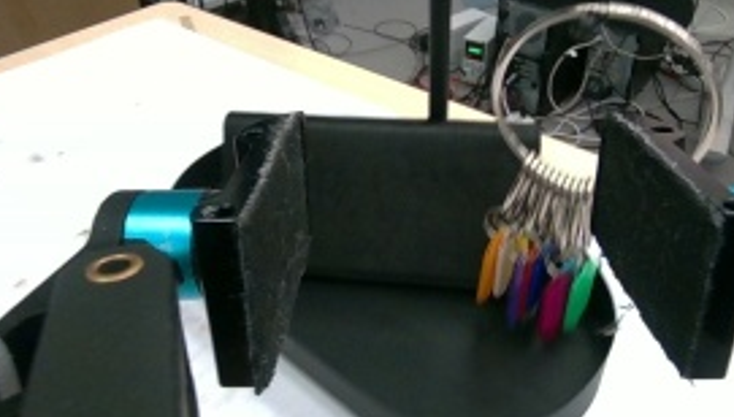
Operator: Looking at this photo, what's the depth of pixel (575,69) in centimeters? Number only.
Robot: 169.8
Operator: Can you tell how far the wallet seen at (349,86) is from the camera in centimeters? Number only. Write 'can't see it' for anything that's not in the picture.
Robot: can't see it
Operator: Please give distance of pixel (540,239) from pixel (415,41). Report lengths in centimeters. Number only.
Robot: 195.7
